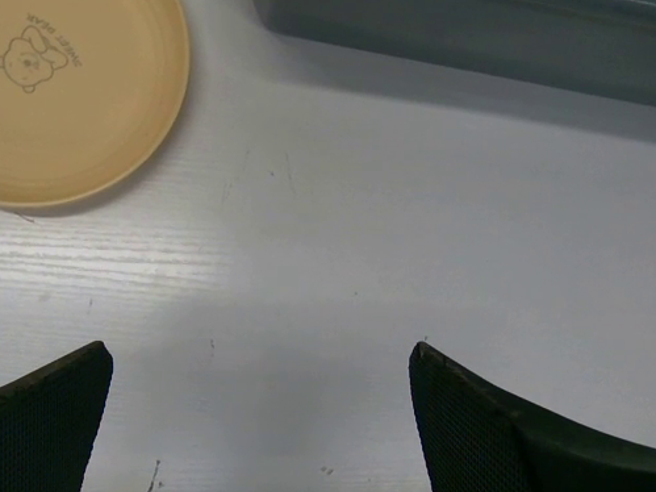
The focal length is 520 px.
Is it more than 10 cm in a straight line from the gripper's fingertips to the dark grey plastic bin near (x=606, y=33)? Answer yes or no. yes
Looking at the picture, would you say the dark grey plastic bin near (x=606, y=33) is left or right of the plate near (x=24, y=88)? right
If the gripper moves 14 cm forward, will its fingertips overshoot the plate near (x=24, y=88)? Answer yes or no. no
